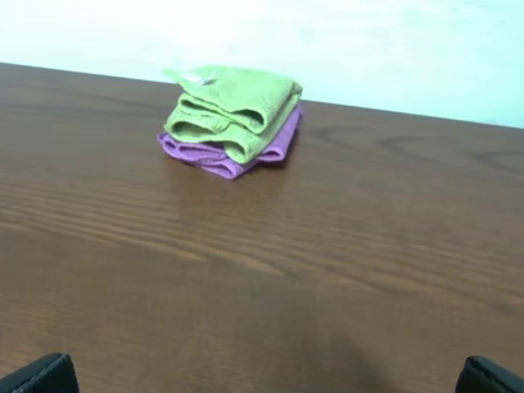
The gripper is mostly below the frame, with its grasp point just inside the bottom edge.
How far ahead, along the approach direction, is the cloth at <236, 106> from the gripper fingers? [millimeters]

349mm.

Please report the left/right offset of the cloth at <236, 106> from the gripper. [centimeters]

2.6cm to the left.

